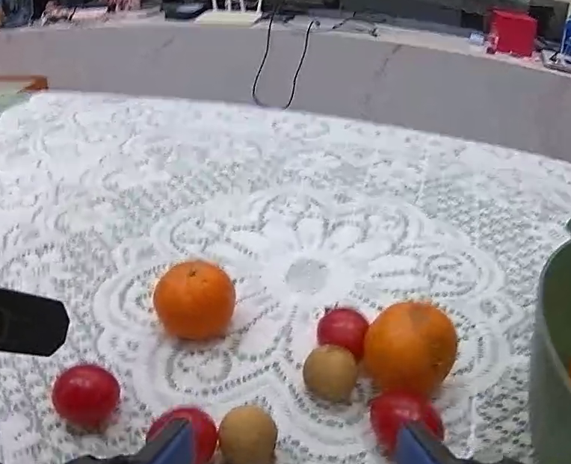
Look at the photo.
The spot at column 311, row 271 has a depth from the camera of 356 mm.
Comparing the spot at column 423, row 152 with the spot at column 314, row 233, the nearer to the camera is the spot at column 314, row 233.
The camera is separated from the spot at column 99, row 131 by 573 mm.
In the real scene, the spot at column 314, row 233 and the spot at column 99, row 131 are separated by 302 mm, point to point.
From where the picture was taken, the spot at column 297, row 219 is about 413 mm away.
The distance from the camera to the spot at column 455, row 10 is 1691 mm.
